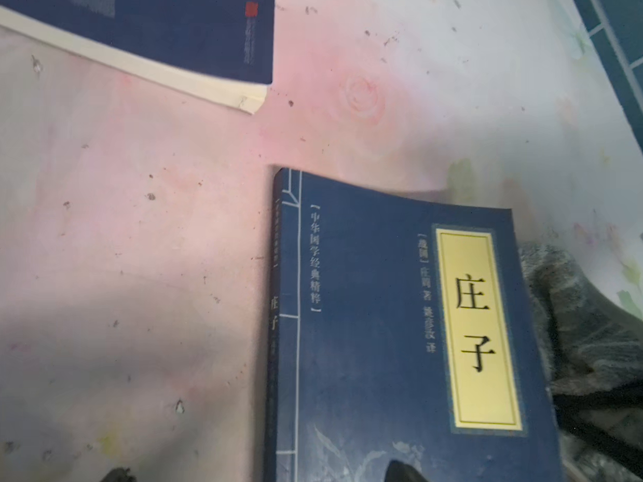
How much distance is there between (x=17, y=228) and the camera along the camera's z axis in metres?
0.103

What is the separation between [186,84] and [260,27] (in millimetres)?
43

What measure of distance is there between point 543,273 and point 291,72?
18.5cm

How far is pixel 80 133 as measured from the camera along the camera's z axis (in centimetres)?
12.3

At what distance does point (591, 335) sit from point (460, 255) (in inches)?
3.80

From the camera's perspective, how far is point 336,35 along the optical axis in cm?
22.6

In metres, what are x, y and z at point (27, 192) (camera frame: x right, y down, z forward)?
(-0.102, -0.016, 0.107)

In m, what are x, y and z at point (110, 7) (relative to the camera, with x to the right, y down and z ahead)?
(-0.085, -0.088, 0.135)

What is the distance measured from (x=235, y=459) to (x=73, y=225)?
3.96 inches

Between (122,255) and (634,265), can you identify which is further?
(634,265)

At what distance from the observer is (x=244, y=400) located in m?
0.131

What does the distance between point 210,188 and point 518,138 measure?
0.273m

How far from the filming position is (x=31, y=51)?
0.121 metres

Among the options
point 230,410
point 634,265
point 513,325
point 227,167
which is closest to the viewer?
point 230,410

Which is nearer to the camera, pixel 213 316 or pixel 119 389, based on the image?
pixel 119 389

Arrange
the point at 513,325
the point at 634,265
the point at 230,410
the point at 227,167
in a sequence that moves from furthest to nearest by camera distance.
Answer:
the point at 634,265, the point at 513,325, the point at 227,167, the point at 230,410

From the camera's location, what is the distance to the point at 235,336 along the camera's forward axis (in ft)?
0.448

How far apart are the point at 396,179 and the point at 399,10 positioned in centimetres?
12.8

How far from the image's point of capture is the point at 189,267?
13.3cm

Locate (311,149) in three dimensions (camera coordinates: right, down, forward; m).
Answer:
(-0.007, -0.044, 0.189)

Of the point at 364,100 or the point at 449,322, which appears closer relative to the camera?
the point at 449,322

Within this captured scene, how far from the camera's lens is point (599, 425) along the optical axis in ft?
0.671

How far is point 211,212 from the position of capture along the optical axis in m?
0.146
